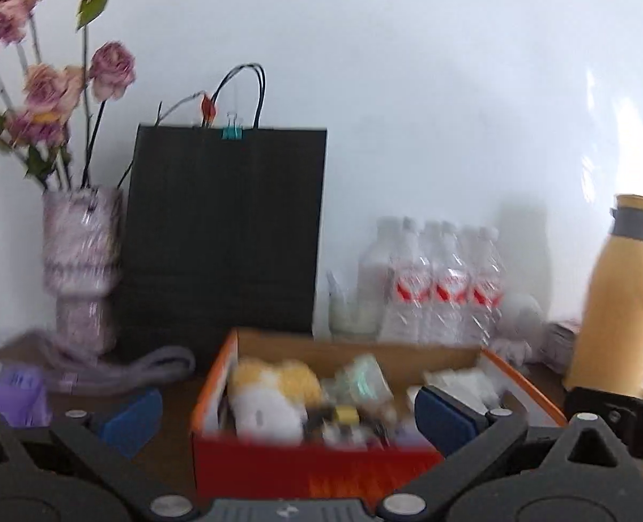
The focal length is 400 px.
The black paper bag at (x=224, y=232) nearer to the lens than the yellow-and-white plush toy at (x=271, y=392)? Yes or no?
No
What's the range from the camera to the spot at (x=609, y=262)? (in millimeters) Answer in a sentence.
Looking through the camera, the spot at (x=609, y=262) is about 477 mm away.
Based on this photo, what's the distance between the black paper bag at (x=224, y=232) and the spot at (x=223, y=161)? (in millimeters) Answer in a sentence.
distance from the black paper bag at (x=224, y=232) to the spot at (x=223, y=161) is roughly 90 mm
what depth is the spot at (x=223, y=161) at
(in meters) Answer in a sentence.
The depth of the spot at (x=223, y=161) is 0.480 m.
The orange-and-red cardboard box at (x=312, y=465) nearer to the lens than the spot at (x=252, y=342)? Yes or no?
Yes
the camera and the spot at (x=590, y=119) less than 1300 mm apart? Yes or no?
Yes
